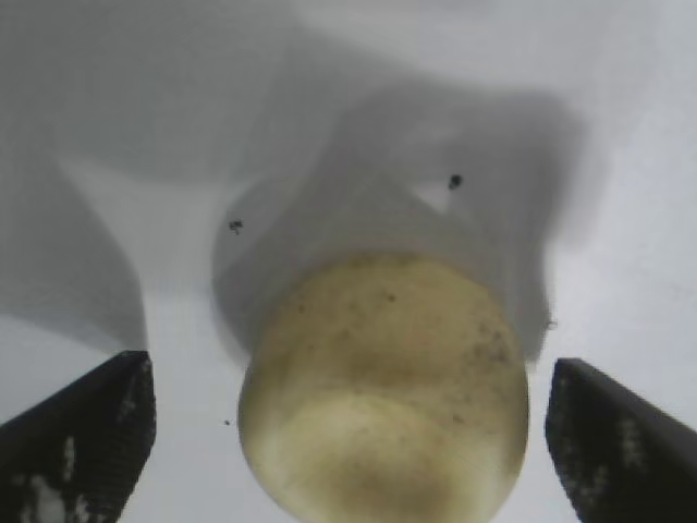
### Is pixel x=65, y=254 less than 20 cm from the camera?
yes

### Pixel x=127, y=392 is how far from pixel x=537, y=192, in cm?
It comes to 8.8 cm.

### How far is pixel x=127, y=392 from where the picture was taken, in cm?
Around 10.7 cm.

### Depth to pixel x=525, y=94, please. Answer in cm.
About 10.3 cm from the camera.

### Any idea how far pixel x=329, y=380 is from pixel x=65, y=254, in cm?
roughly 6.5 cm

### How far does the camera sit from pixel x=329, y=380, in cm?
Close to 9.4 cm.

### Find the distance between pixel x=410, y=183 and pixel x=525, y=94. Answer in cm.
It comes to 2.7 cm.

